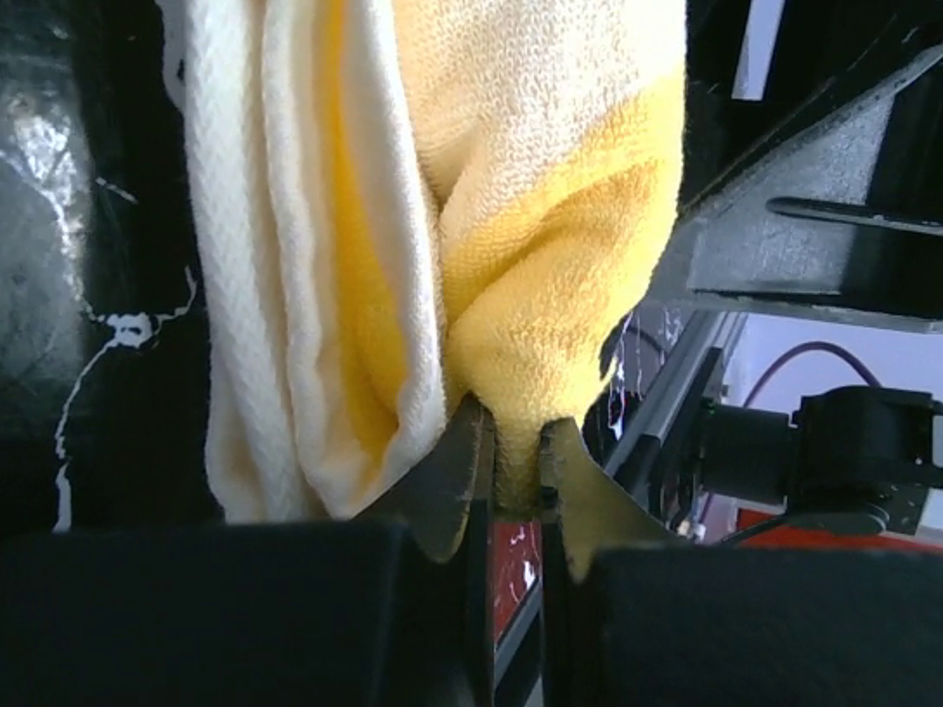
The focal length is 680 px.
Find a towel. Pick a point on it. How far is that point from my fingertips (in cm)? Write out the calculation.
Where the fingertips would meet: pixel (520, 423), depth ≈ 14.9 cm
Towel: pixel (435, 103), depth ≈ 12.4 cm
Ahead = object depth − fingertip depth = 12.4 − 14.9 = -2.5 cm
Right of the fingertips ≈ -1.5 cm
Down from the fingertips ≈ -6.2 cm
Distance = √(ahead² + right² + down²) = √((-2.5)² + (-1.5)² + (-6.2)²) = 6.9 cm
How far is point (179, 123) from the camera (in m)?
0.101
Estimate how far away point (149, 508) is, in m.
0.103
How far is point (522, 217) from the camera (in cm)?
12.8
